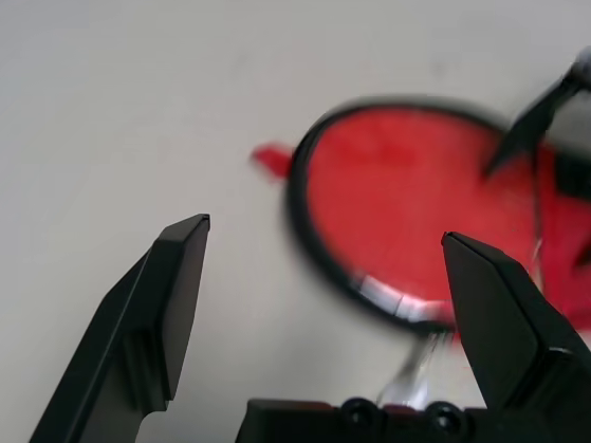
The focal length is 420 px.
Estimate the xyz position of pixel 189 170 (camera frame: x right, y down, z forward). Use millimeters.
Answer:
(-65, -31, 258)

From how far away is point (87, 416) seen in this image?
6.2 cm

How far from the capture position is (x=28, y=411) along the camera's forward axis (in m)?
0.18

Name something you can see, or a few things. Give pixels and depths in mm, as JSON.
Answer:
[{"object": "black edging", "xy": [318, 258], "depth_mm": 225}]

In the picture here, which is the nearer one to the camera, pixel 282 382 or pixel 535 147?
pixel 282 382

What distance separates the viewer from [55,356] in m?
0.19

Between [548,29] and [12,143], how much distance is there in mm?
467

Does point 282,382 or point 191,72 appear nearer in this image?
point 282,382

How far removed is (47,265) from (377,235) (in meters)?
0.17

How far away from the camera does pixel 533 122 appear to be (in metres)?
0.28

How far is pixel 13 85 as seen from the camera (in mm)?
275

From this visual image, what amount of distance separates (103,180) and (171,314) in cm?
18.4

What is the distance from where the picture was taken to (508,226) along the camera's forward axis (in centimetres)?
25.1

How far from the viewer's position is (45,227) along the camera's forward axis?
8.74 inches

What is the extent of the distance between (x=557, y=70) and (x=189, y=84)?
12.56 inches

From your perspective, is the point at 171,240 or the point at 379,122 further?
the point at 379,122

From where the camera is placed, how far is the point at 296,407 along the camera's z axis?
0.06 metres

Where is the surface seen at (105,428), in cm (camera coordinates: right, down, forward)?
(-3.1, 3.4, 6.8)
